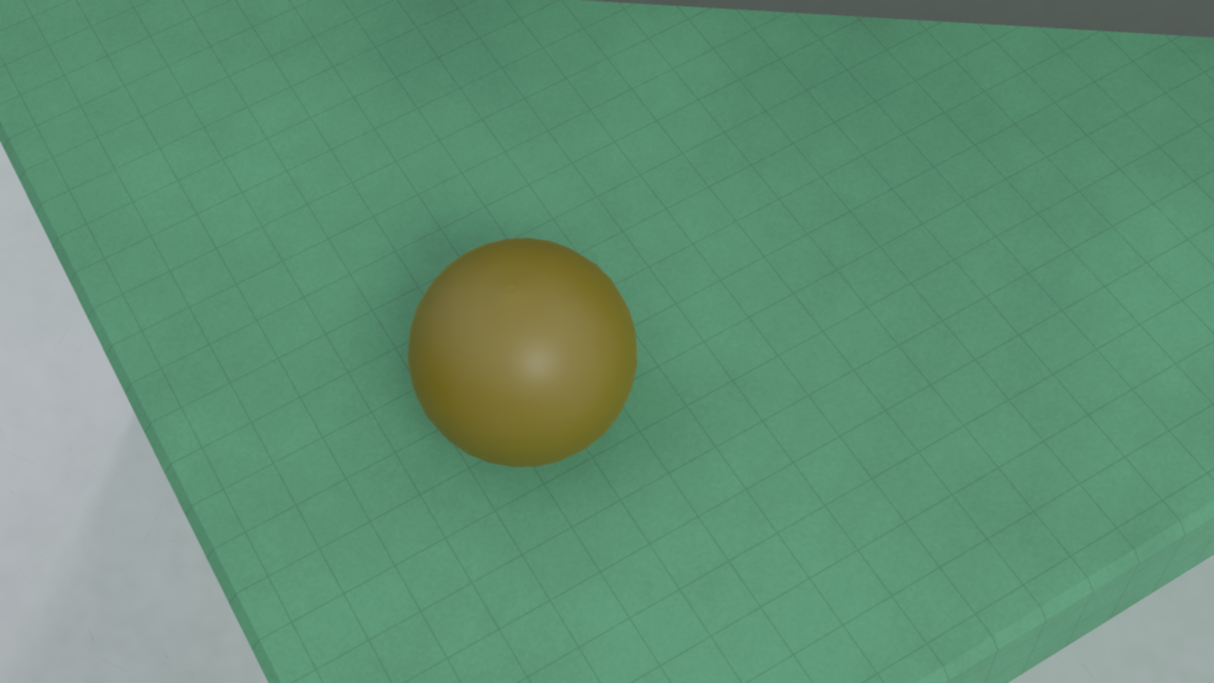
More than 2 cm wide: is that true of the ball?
yes

